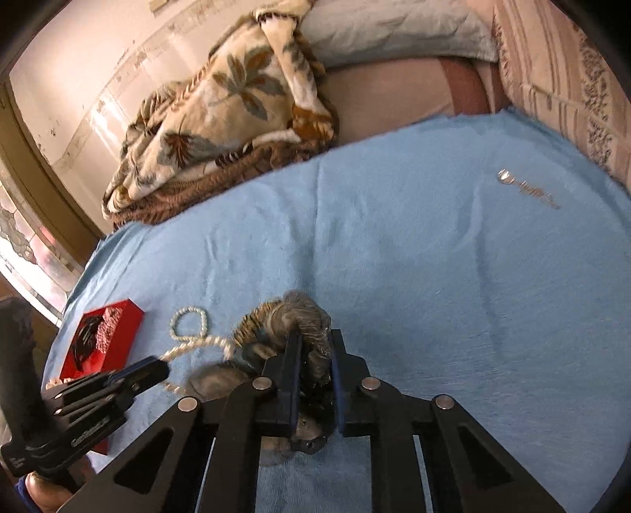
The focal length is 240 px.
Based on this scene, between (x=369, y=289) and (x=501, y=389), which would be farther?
(x=369, y=289)

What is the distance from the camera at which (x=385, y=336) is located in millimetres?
163

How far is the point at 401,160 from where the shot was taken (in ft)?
0.987

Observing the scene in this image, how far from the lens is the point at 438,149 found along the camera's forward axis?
28.6cm

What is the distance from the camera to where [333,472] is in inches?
4.41

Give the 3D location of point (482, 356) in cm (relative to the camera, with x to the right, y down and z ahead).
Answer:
(11.1, 5.5, 12.1)

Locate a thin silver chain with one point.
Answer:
(528, 189)

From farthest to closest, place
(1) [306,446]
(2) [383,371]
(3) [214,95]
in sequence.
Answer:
(3) [214,95] → (2) [383,371] → (1) [306,446]

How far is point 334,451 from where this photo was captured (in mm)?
122

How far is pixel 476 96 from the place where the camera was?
0.310 metres

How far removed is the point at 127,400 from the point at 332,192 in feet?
1.027

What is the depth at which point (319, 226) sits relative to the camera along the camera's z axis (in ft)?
0.885

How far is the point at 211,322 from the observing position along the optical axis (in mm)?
239

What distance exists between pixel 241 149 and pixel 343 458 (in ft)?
1.628

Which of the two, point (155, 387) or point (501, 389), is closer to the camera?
point (501, 389)

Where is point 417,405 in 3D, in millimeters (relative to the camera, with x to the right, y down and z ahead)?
(36, 46, 68)

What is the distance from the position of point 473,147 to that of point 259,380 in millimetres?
383

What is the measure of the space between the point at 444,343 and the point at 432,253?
0.266ft
